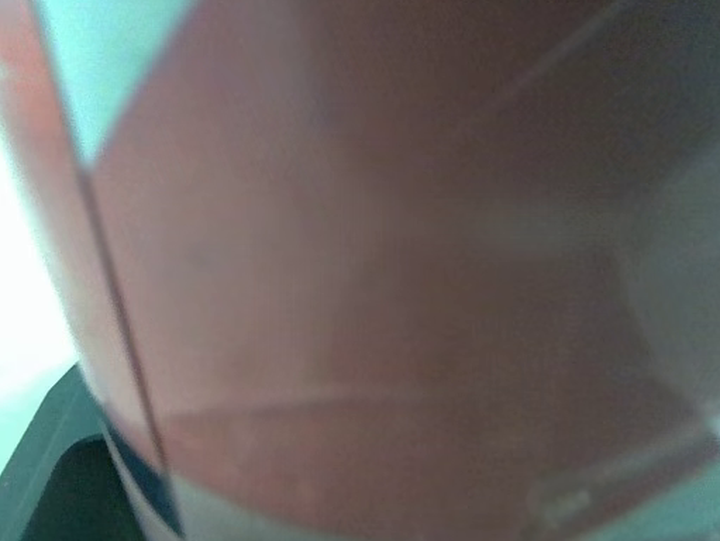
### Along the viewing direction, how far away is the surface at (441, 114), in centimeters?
6 cm

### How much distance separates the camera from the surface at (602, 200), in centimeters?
7 cm

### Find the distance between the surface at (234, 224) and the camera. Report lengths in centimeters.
6 cm

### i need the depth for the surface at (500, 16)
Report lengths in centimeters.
6 cm

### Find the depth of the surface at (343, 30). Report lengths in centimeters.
6 cm

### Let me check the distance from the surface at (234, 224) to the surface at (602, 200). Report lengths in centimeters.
5 cm

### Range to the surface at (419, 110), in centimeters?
6 cm

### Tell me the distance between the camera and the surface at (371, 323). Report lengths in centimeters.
6 cm

